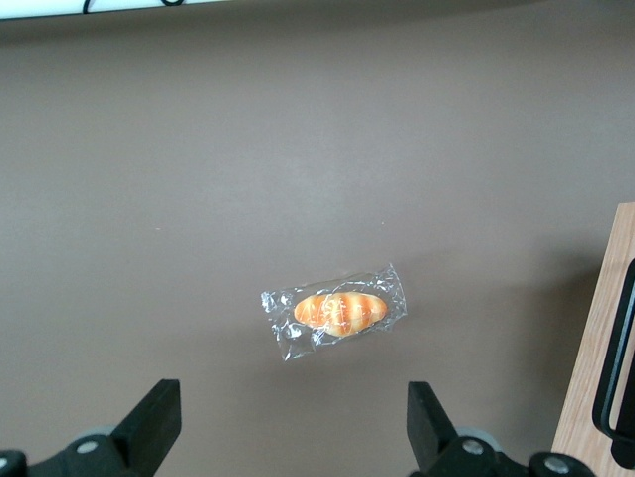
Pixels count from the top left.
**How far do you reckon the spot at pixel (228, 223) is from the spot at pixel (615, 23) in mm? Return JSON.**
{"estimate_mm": 644}

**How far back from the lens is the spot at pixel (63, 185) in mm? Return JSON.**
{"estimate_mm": 568}

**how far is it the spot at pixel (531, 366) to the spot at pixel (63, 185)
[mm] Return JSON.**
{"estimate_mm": 752}

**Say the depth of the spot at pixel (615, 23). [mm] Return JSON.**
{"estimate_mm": 573}

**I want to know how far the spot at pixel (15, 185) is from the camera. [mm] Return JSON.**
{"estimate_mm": 567}

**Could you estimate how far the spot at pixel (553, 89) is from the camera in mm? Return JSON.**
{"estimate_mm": 575}

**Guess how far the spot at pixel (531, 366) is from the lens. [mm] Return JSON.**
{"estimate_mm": 579}

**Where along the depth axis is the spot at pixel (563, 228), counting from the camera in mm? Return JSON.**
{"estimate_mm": 578}

